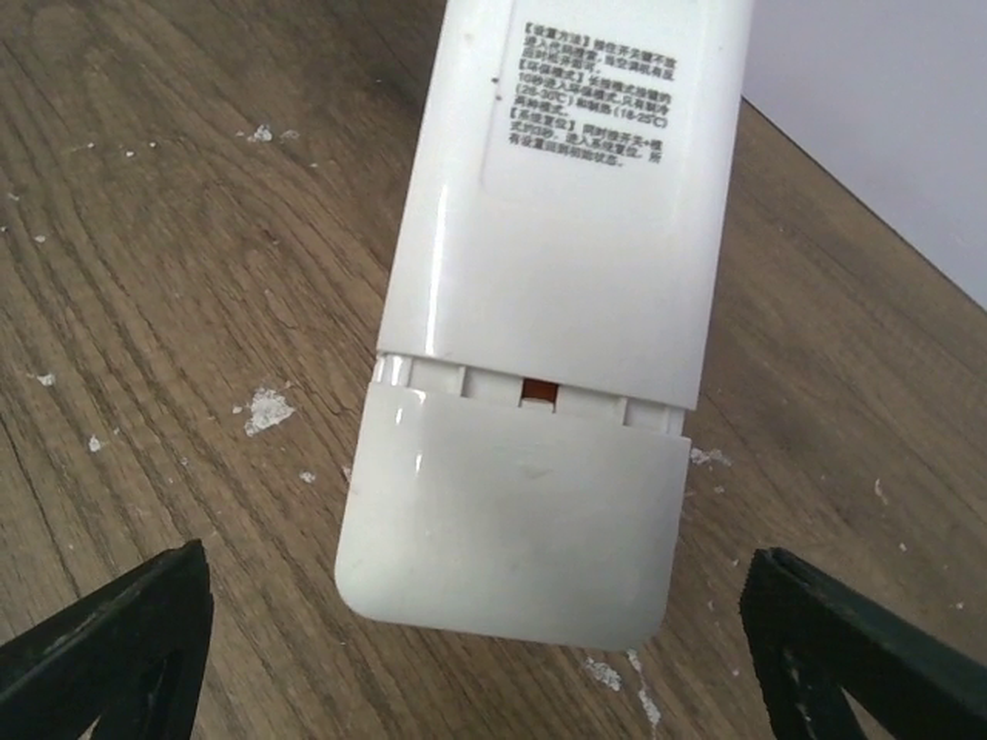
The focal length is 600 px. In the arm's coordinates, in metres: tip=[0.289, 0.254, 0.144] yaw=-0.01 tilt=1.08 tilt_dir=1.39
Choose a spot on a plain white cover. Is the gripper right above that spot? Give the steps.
Plain white cover: at (517, 517)
Going straight down, the gripper lands at: (500, 587)
Error right in the image ≈ 0.000 m
Error up in the image ≈ 0.008 m
Image right, in the arm's axes = (cos(yaw), sin(yaw)) = (cos(-0.01), sin(-0.01)) = (1.000, -0.010)
Image up, in the arm's axes = (-sin(yaw), cos(yaw)) = (0.010, 1.000)
Move = error right × image right + error up × image up = 0.000 × (1.000, -0.010) + 0.008 × (0.010, 1.000) = (0.000, 0.008) m
Target = tip + move = (0.289, 0.254) + (0.000, 0.008) = (0.289, 0.262) m
Distance to move = √(0.000² + 0.008²) = 0.008 m
Lined up (within 0.02 m)? 0.008 < 0.02, so yes
